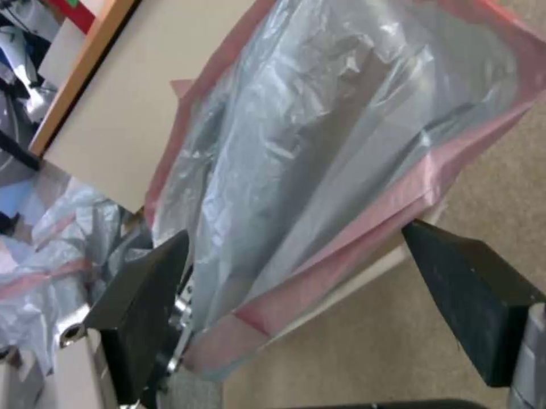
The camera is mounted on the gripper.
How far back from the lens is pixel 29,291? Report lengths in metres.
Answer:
0.600 m.
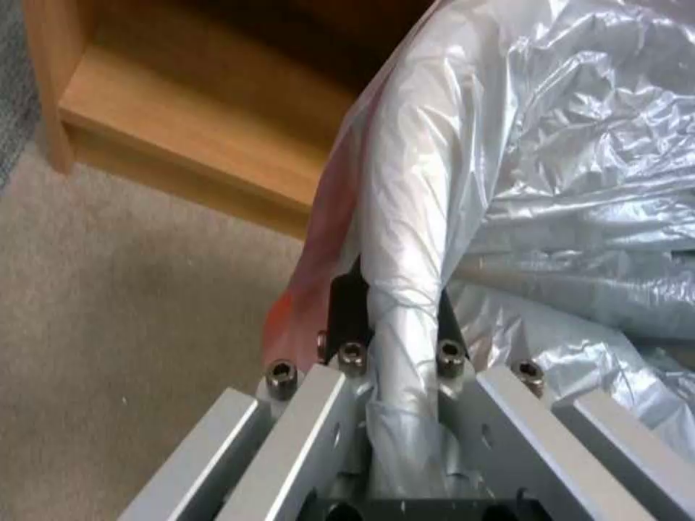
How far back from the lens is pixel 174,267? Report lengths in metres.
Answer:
0.381 m.
